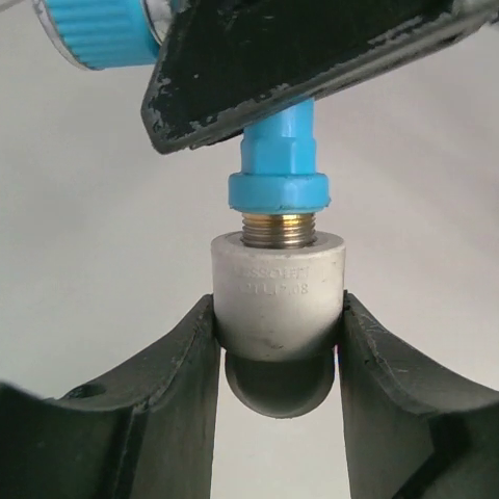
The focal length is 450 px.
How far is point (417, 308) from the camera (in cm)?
41.4
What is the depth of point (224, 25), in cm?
9.8
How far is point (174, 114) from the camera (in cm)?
10.6
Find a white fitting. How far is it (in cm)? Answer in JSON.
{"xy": [279, 286], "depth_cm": 12.0}
